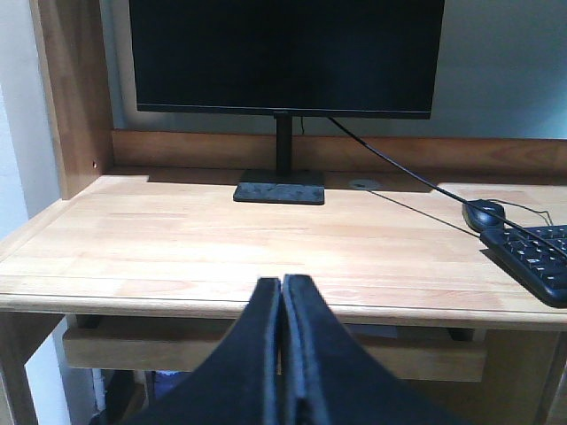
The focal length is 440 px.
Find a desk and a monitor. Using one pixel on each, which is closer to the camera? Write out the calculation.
Desk: at (267, 240), depth ≈ 67.5 cm
Monitor: at (283, 53), depth ≈ 81.6 cm
Depths: 67.5 < 81.6
Closer: desk
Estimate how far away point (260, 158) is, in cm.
100.3
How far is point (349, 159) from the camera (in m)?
0.999
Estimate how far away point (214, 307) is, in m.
0.520
